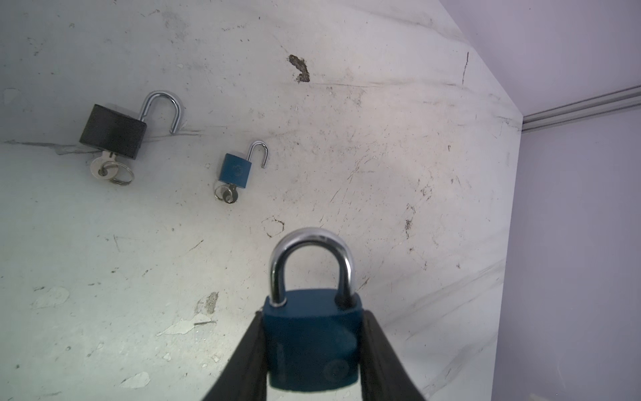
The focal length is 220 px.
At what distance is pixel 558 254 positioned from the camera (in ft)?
1.602

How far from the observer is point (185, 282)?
19.5 centimetres

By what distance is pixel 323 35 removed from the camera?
275 millimetres

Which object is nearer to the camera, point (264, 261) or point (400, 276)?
point (264, 261)

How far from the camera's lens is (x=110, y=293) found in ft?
0.561

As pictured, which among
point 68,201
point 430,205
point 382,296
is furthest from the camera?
point 430,205

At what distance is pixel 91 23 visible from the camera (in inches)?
6.69

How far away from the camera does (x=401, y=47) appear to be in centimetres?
34.6

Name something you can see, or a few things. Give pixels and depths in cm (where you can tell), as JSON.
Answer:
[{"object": "silver shackle", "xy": [312, 250]}, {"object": "small blue padlock", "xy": [236, 169], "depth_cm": 21.0}, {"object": "black padlock", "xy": [113, 132], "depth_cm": 16.7}]

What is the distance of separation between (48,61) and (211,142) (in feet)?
0.371

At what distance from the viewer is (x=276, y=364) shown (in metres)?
0.083

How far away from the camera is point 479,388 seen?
436 millimetres

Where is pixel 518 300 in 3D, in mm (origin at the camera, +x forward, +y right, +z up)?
(510, 463, -219)

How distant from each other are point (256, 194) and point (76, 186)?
0.131 metres

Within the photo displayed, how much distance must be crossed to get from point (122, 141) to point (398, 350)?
0.393 meters

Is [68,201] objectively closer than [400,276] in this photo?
Yes

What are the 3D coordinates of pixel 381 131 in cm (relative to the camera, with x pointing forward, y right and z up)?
(31.9, 9.4, 8.7)

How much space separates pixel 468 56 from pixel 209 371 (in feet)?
2.033
